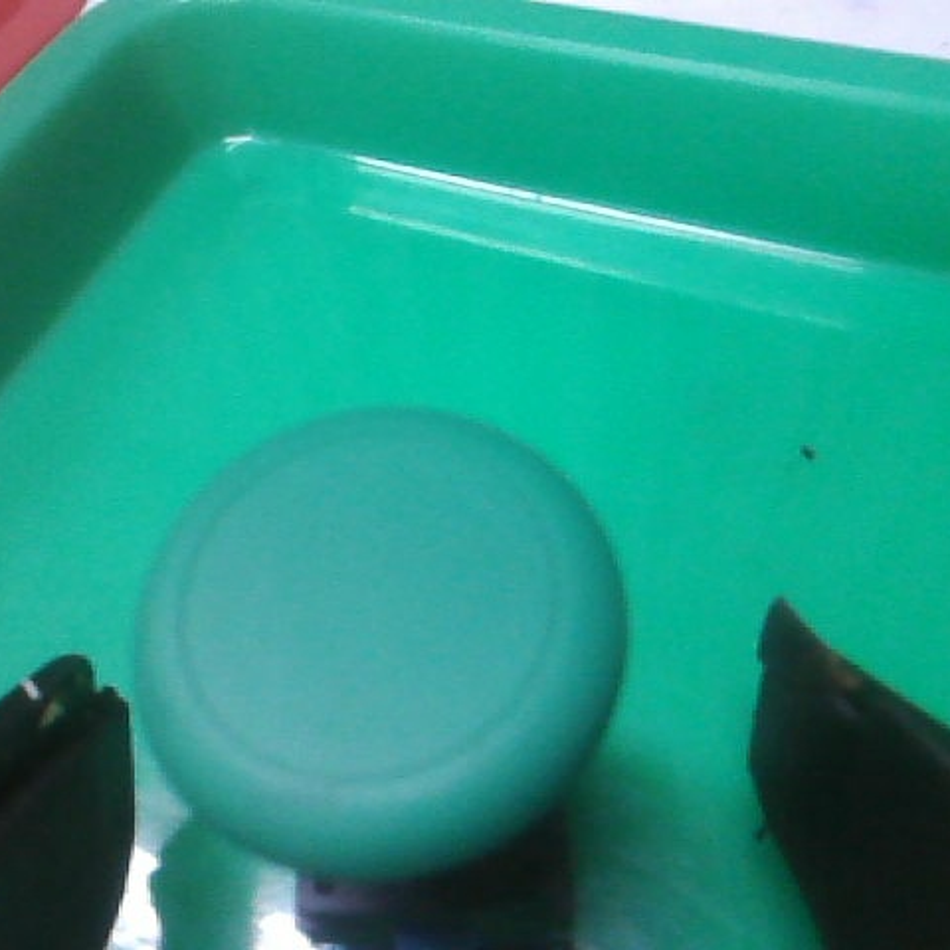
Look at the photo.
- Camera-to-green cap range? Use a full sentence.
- The camera depth at the green cap is 7.2cm.
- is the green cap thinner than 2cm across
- no
